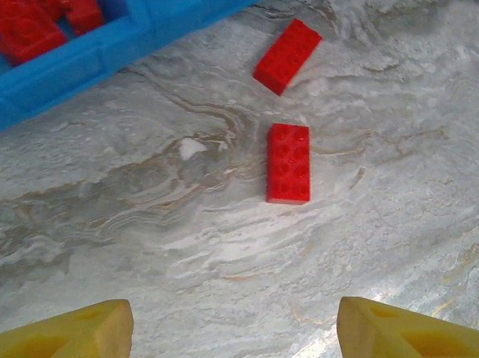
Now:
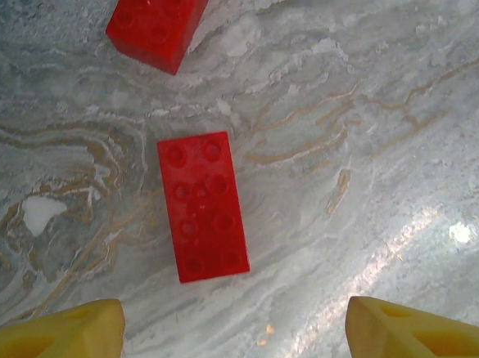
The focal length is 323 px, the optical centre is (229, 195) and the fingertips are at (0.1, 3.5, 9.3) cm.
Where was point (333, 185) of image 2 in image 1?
[354, 174]
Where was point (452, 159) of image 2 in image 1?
[418, 177]
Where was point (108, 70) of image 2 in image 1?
[244, 84]
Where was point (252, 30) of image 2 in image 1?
[323, 85]
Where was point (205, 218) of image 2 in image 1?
[291, 166]
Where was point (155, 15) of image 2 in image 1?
[284, 63]
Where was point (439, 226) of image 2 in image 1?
[408, 211]
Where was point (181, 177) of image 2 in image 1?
[282, 143]
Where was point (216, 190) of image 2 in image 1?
[299, 155]
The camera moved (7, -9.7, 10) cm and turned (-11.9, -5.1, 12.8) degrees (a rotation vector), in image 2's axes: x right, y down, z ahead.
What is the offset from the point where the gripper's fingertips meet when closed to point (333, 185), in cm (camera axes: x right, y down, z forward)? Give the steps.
Match in image 1: (354, 174)
Lens distortion: small
With the camera's turn undone = (354, 174) rotated by (11.9, 5.1, -12.8) degrees = (379, 69)
Parallax in y = 69 - 185 = -116 px
Pixels from centre = 69 - 195 = -126 px
Depth = (focal length * move down - pixels from centre * move ahead) / parallax = (323 * (-9.7) - (-126) * 10) / (-116) = (-3133.1 - (-1260)) / (-116) = -1873.1 / (-116) = 16.1 cm
Right of the camera = (x - centre x) * depth / focal length = (333 - 229) * 16.1 / 323 = 5.2 cm
Down from the camera = (y - centre y) * depth / focal length = (185 - 195) * 16.1 / 323 = -0.5 cm
Offset = (right, down, depth) - fingertips = (5.2, -0.5, 16.1) - (0.1, 3.5, 9.3) = (5.1, -4.0, 6.8) cm
If I closed now, would that point be between the fingertips? no
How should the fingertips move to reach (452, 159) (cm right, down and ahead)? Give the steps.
Match in image 1: (418, 177)
Lens distortion: small
With the camera's turn undone = (418, 177) rotated by (11.9, 5.1, -12.8) degrees = (452, 55)
Parallax in y = 55 - 159 = -104 px
Pixels from centre = 55 - 195 = -140 px
Depth = (focal length * move down - pixels from centre * move ahead) / parallax = (323 * (-9.7) - (-140) * 10) / (-104) = (-3133.1 - (-1400)) / (-104) = -1733.1 / (-104) = 16.7 cm
Right of the camera: about 11.8 cm
Down from the camera: about -1.9 cm
Offset = (right, down, depth) - fingertips = (11.8, -1.9, 16.7) - (0.1, 3.5, 9.3) = (11.7, -5.4, 7.4) cm
If I closed now, would that point be between the fingertips? no
